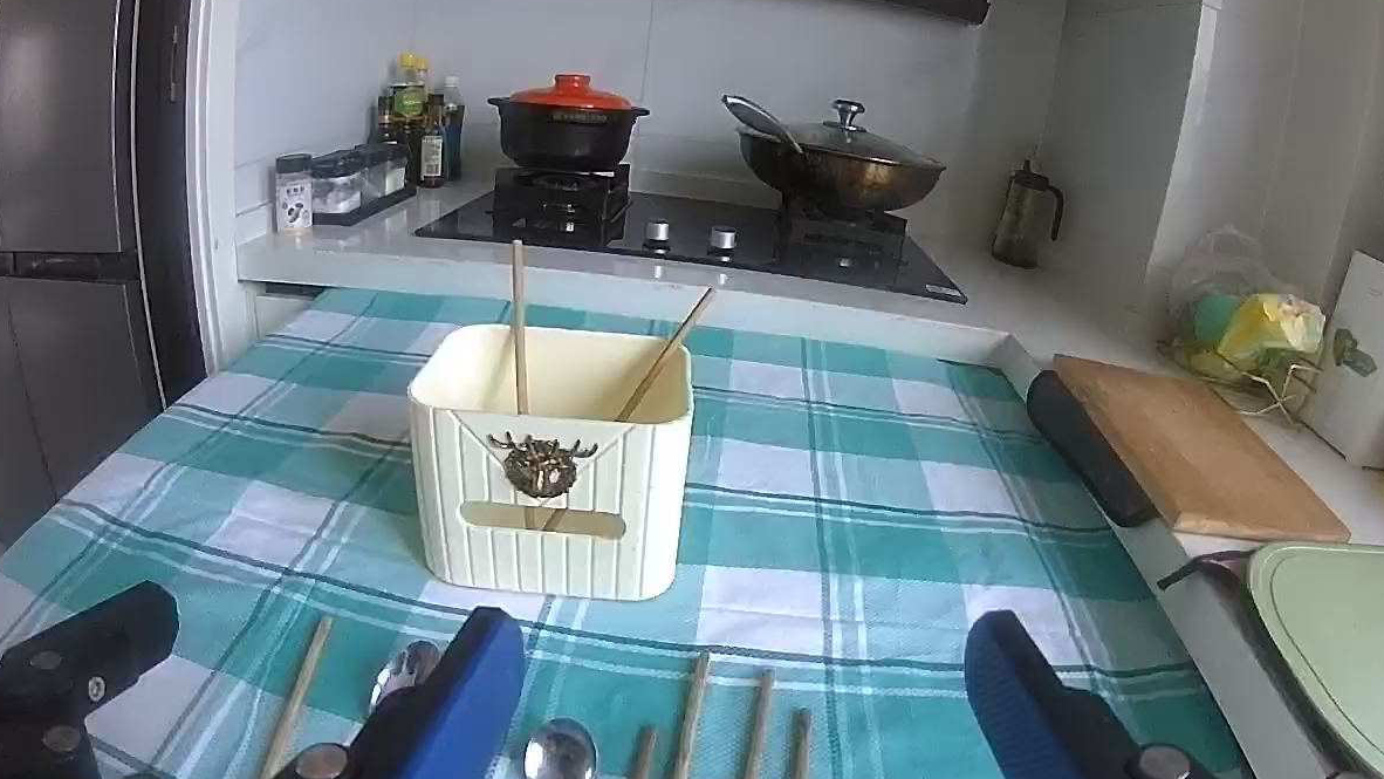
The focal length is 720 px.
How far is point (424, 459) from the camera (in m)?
0.381
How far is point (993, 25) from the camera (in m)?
1.186
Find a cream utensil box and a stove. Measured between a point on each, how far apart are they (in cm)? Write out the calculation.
Cream utensil box: at (554, 499), depth ≈ 39.4 cm
Stove: at (593, 213), depth ≈ 102.8 cm
Difference across the image ≈ 37.0 cm
Depth difference = 102.8 - 39.4 = 63.4 cm
Total distance = √(difference across the image² + depth difference²) = √(37.0² + 63.4²) = 73.4 cm
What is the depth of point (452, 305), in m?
0.811
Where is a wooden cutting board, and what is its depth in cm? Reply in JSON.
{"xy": [1192, 451], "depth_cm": 55.9}
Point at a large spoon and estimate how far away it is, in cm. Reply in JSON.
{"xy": [561, 753], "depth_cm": 30.6}
